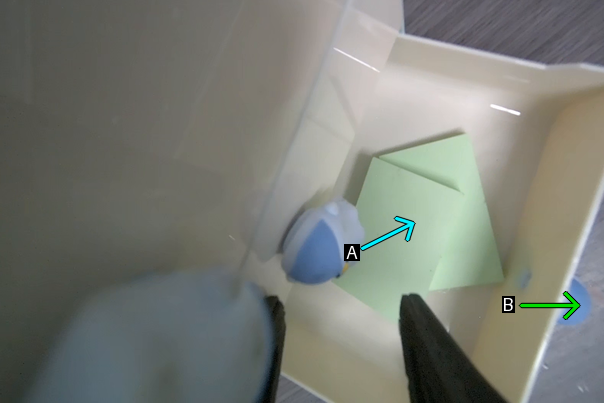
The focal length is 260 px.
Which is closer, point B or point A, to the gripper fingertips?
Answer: point A
